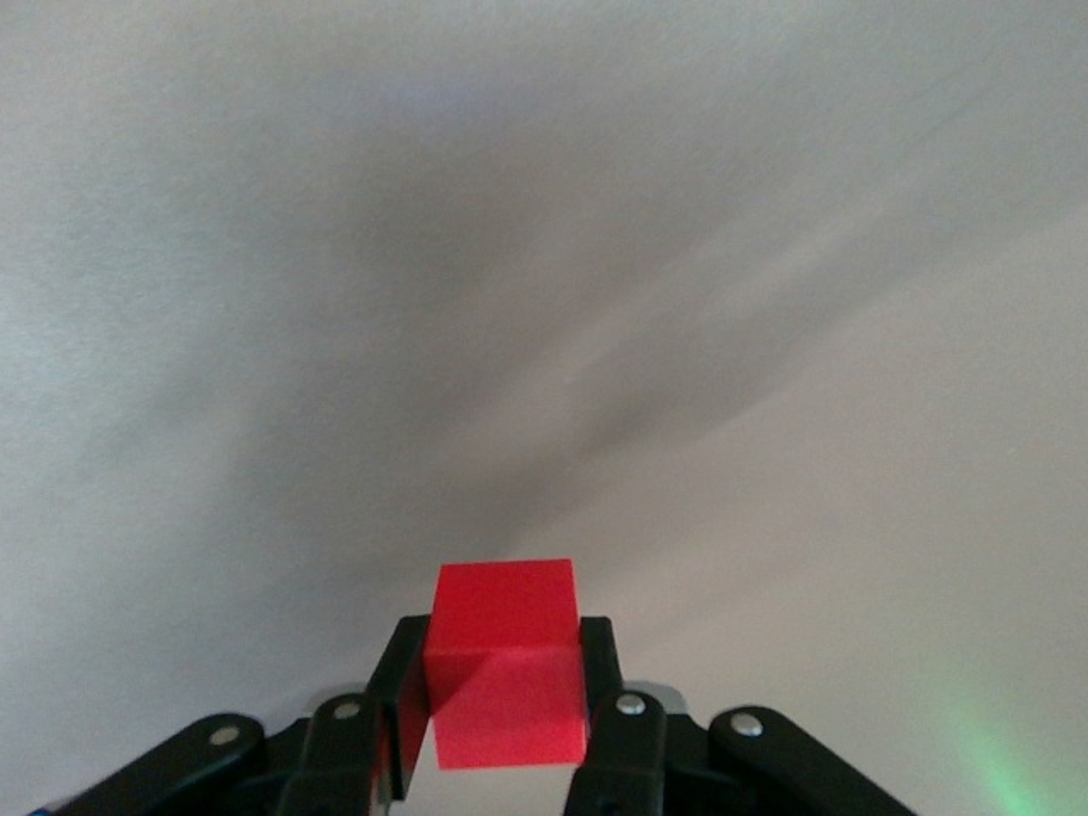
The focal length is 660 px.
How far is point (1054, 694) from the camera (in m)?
0.34
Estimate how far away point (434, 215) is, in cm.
18.5
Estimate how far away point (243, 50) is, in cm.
16.0
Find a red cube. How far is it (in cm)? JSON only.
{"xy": [504, 645], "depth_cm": 14.4}
